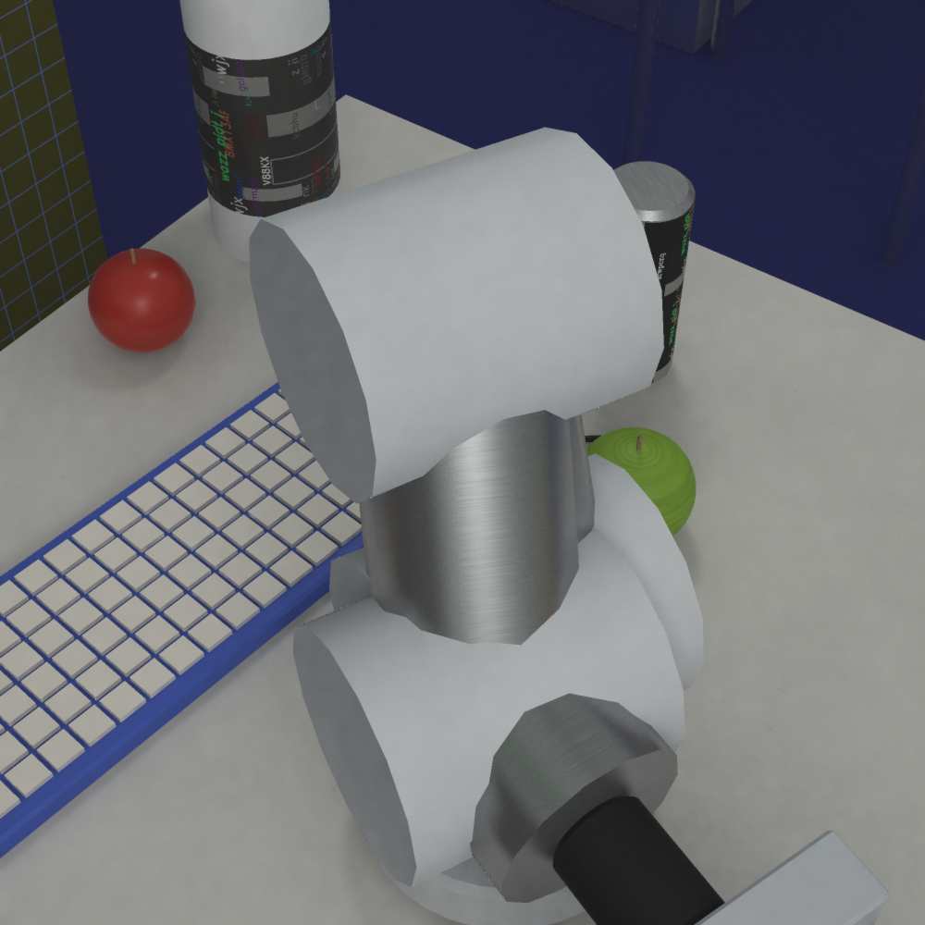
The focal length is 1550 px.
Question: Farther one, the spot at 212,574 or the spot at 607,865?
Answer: The spot at 212,574

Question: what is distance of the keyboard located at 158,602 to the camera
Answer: 80.3cm

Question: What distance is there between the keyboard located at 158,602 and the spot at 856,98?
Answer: 186.1cm

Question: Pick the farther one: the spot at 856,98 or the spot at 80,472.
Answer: The spot at 856,98

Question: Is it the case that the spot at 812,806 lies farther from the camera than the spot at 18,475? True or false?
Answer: False

